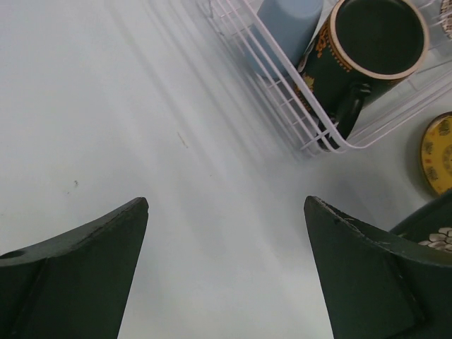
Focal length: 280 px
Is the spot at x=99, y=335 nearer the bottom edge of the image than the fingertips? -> Yes
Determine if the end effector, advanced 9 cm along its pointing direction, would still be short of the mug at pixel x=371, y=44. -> Yes
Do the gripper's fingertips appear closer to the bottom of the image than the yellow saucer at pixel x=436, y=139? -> Yes
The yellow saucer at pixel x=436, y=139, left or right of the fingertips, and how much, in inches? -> 11.7 in to the right
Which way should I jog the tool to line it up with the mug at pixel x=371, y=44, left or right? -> Right
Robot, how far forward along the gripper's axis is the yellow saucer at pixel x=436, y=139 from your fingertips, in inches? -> 7.8 in
